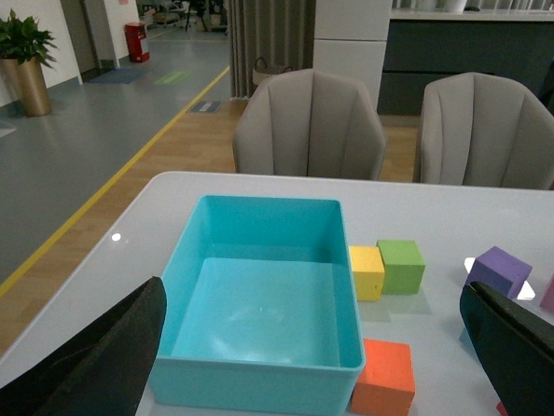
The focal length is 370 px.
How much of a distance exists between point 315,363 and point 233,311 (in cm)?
14.4

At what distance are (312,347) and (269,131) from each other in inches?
25.57

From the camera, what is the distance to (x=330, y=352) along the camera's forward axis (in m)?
0.48

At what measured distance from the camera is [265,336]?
506mm

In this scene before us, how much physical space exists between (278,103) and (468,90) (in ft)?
1.66

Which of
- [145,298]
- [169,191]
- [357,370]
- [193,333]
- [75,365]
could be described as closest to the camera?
[75,365]

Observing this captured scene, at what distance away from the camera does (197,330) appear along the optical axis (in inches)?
20.21

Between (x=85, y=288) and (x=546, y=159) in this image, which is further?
(x=546, y=159)

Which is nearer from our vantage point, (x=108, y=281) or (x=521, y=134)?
(x=108, y=281)

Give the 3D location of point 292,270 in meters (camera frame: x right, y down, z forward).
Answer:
(0.026, 0.104, 0.621)

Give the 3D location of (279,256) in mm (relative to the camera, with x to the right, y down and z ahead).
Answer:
(4, 85, 649)

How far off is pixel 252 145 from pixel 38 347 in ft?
2.19

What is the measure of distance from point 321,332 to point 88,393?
0.47 metres

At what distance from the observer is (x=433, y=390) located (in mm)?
440

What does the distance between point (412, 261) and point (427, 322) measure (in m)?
0.09

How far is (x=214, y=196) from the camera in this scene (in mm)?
626

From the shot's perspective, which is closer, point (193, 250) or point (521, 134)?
point (193, 250)

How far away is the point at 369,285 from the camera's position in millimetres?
544

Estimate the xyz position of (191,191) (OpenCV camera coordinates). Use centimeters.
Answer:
(-20.4, -3.9, 89.1)

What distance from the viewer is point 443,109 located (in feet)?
3.22

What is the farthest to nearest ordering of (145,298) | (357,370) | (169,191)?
(169,191), (357,370), (145,298)

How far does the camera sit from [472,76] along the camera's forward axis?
991 mm

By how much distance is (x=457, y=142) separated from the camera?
0.99 m
